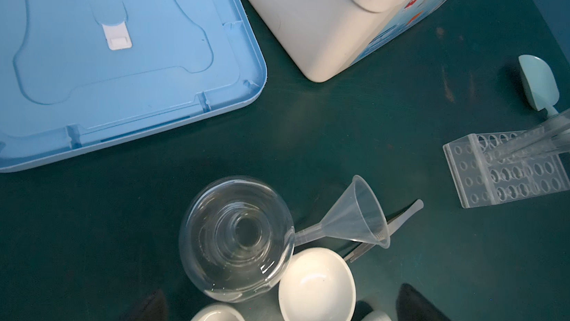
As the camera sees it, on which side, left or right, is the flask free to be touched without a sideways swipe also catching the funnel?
left
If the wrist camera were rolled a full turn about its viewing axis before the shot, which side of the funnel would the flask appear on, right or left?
left
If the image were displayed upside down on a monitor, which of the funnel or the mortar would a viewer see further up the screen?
the mortar
